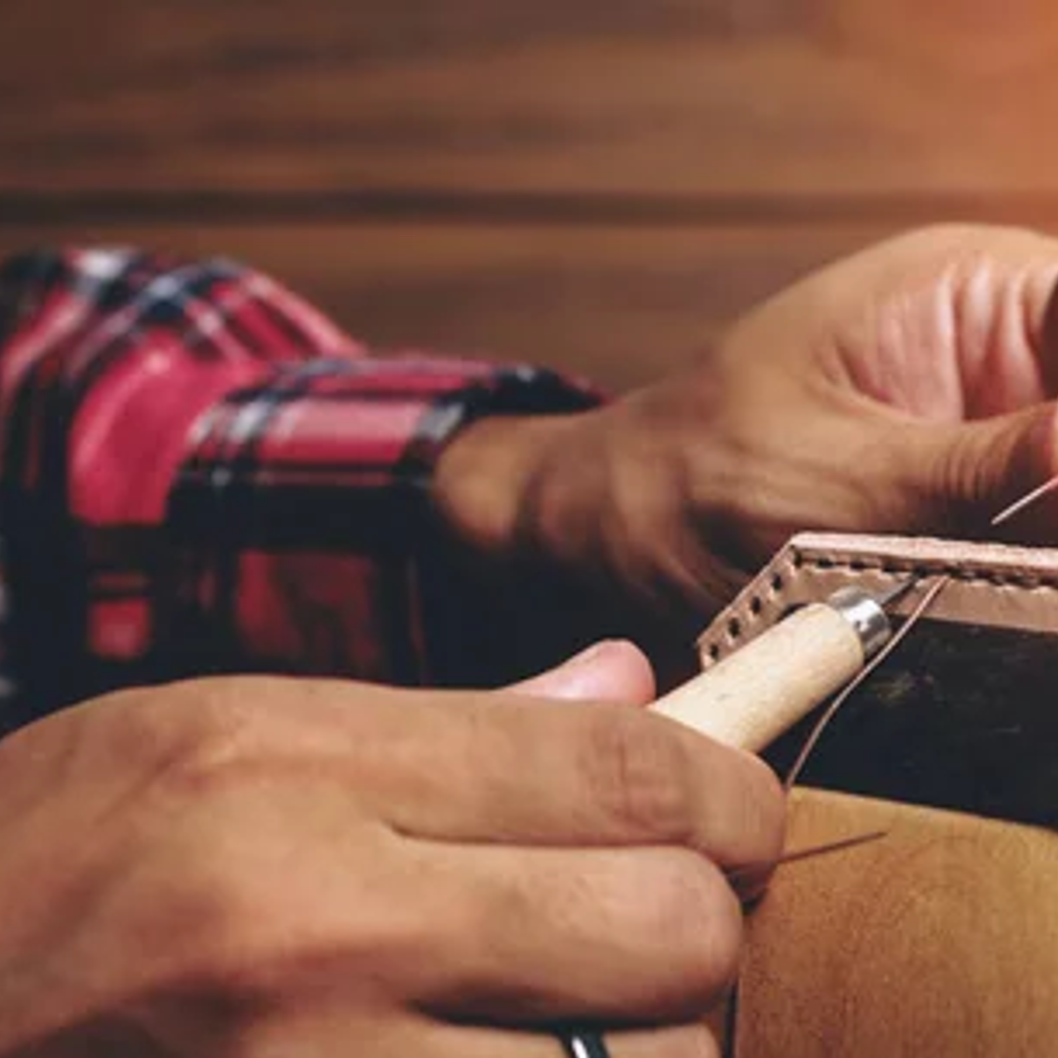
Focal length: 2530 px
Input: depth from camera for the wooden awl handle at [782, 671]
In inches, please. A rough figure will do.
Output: approximately 14 in
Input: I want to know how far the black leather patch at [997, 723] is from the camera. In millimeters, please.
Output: approximately 363 mm
